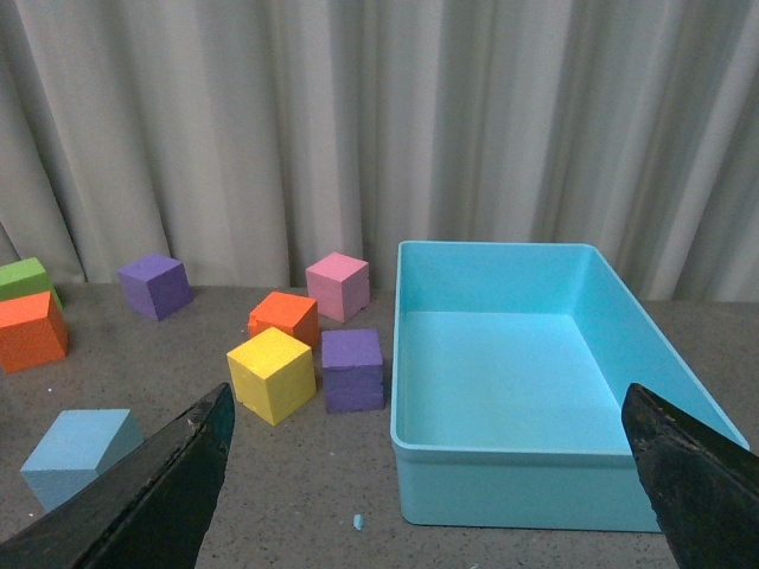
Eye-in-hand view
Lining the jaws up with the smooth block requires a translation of 23.6 centimetres to the left and 21.4 centimetres down.
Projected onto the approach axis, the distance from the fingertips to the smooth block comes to 16.5 centimetres.
